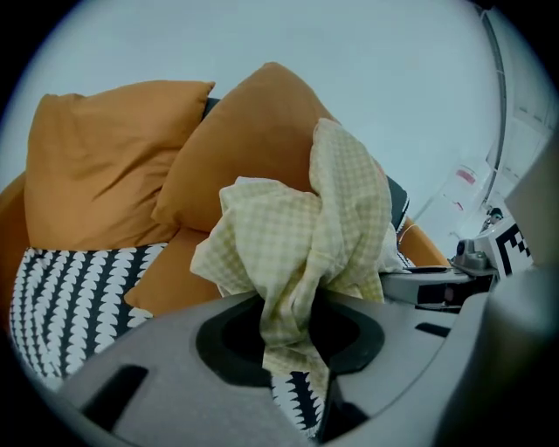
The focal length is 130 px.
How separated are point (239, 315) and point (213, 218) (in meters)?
0.117

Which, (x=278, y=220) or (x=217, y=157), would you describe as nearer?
(x=278, y=220)

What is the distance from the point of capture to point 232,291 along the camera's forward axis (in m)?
0.098

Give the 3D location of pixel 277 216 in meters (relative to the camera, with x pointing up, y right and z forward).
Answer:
(0.005, -0.003, 0.090)

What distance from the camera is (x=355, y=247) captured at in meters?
0.094

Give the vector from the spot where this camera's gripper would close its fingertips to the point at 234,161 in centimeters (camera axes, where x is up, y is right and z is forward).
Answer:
(12.7, -6.4, 3.3)

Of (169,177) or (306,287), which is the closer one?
(306,287)

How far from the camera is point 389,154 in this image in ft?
1.535

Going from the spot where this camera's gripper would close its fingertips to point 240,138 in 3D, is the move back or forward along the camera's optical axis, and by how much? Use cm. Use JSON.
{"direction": "forward", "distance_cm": 3.2}

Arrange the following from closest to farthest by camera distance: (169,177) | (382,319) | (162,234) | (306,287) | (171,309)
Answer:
(382,319)
(306,287)
(171,309)
(169,177)
(162,234)

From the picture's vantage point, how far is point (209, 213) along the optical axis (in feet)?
0.475

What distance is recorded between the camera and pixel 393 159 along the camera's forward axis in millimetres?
488

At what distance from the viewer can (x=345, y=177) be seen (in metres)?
0.102

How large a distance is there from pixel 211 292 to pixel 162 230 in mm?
192

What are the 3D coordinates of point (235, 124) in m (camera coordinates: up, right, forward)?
(0.126, -0.059, 0.139)

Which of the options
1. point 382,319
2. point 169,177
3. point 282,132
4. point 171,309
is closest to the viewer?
point 382,319

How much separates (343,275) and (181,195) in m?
0.187

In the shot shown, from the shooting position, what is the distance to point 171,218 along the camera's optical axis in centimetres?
13.9

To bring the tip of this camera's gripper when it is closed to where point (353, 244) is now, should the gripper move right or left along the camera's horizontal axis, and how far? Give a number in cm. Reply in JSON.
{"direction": "right", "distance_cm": 4.7}

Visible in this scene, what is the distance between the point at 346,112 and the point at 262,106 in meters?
0.386

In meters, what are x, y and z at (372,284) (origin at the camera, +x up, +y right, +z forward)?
(-0.056, 0.083, 0.101)

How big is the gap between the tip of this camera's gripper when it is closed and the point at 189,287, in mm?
108

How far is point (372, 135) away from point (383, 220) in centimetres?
54.6

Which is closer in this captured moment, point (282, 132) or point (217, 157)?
point (217, 157)

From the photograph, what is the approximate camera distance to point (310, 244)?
0.286 ft

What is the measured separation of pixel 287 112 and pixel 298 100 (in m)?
0.042

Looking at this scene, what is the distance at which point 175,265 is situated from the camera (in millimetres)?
123
